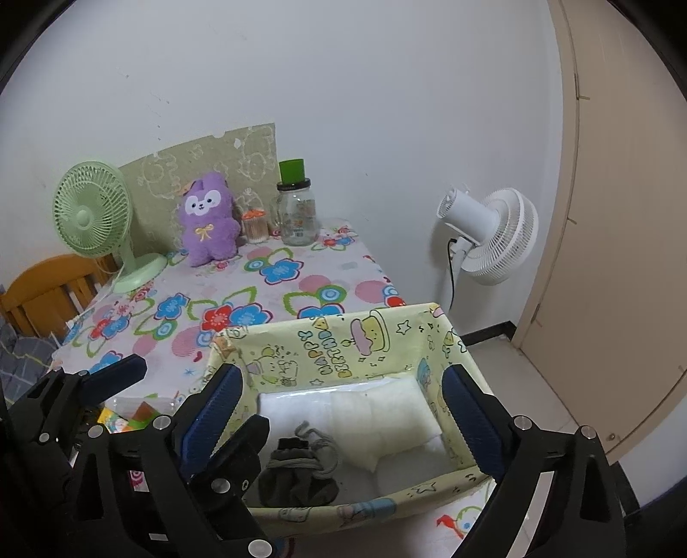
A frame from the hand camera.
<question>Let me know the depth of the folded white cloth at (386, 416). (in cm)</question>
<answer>20.7 cm</answer>
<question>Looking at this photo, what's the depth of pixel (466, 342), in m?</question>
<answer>1.175 m</answer>
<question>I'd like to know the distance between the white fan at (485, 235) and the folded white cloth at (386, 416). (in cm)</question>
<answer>58.0 cm</answer>
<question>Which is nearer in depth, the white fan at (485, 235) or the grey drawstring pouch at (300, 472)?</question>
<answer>the grey drawstring pouch</answer>
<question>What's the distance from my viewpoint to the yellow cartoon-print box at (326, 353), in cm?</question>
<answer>22.9 cm</answer>
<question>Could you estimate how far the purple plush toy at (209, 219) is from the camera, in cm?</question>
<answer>51.0 cm</answer>
